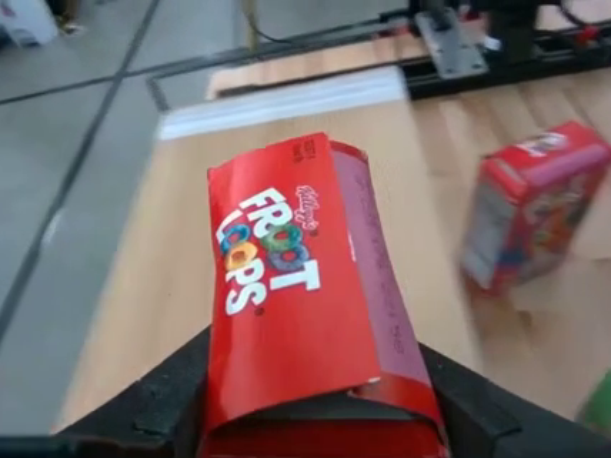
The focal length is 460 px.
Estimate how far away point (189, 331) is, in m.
0.242
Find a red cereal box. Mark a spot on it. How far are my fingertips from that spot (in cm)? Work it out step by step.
Where the fingertips would meet: pixel (301, 342), depth ≈ 11.0 cm
Red cereal box: pixel (541, 176), depth ≈ 28.6 cm
Ahead = object depth - fingertip depth = 28.6 - 11.0 = 17.6 cm
Right of the fingertips ≈ 16.7 cm
Down from the fingertips ≈ -7.2 cm
Distance = sqrt(ahead^2 + right^2 + down^2) = sqrt(17.6^2 + 16.7^2 + (-7.2)^2) = 25.3 cm
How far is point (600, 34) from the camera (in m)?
0.534
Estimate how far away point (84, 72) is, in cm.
300.7
